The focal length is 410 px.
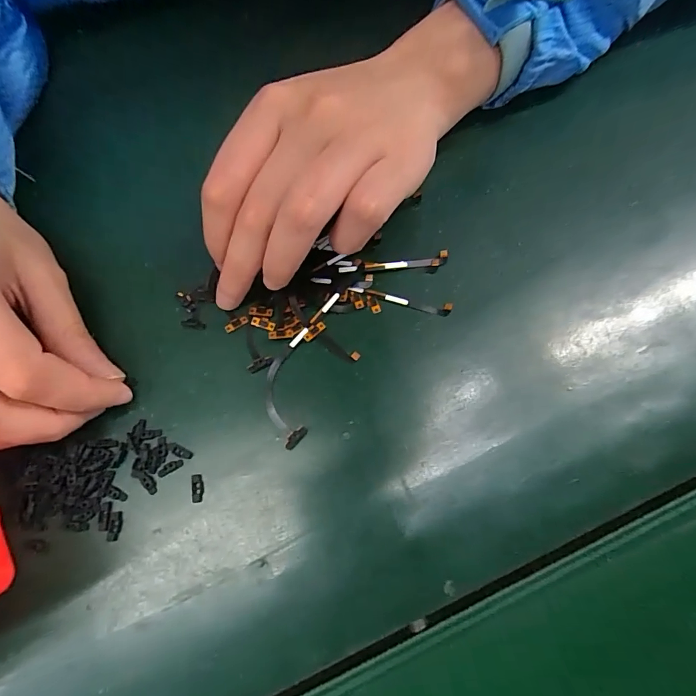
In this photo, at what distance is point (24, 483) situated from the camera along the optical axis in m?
0.165

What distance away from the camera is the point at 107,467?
16.9 cm

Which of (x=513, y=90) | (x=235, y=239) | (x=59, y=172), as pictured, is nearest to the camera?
(x=235, y=239)

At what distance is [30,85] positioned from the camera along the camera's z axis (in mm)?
233

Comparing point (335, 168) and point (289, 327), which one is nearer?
point (335, 168)

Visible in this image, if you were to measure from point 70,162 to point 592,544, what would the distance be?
35.2cm

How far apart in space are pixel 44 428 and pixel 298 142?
0.462ft

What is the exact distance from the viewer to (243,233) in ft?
0.536

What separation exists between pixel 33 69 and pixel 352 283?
228 mm

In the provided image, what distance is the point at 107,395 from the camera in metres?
0.165

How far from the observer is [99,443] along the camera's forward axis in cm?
17.3

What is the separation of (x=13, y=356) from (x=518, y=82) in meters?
0.244

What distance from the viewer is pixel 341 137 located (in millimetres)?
150

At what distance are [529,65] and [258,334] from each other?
18.0cm

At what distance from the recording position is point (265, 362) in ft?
0.586

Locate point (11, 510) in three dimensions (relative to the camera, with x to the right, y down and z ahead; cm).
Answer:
(-13.5, 6.5, 16.4)

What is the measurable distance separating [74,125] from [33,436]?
0.217 meters

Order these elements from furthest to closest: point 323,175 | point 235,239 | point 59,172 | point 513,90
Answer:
point 59,172
point 513,90
point 235,239
point 323,175

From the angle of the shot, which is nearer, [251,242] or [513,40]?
[251,242]

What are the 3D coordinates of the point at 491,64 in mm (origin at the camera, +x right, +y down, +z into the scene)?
(65, -130, 188)

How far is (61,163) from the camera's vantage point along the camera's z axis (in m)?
0.262

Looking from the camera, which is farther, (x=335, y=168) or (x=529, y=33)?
(x=529, y=33)

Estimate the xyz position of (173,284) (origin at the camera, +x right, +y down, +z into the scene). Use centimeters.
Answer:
(-12.9, -4.7, 30.2)
